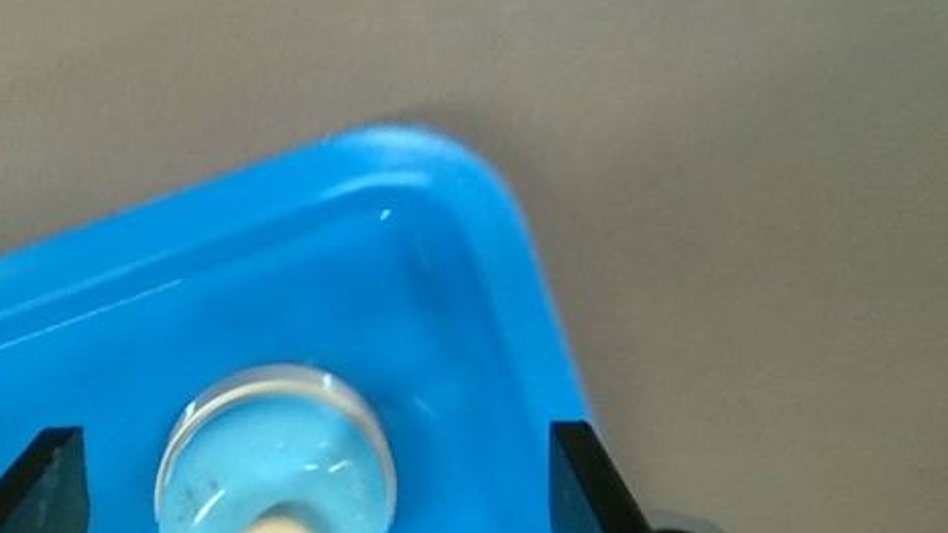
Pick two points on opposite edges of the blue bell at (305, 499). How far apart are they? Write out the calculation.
Physical size ≈ 6.0 cm
Endpoints: (155, 499), (395, 499)
Size in the image = 395 − 155 = 240 px
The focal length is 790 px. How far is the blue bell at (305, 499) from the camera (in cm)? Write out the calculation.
Depth = focal length × physical size ÷ size in the image = 790 × 6.0 ÷ 240 = 19.8 cm
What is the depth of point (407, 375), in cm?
22.3
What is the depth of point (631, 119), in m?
0.230
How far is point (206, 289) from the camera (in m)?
0.216
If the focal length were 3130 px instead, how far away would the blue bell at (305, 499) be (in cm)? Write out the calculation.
Depth = focal length × physical size ÷ size in the image = 3130 × 6.0 ÷ 240 = 78.2 cm
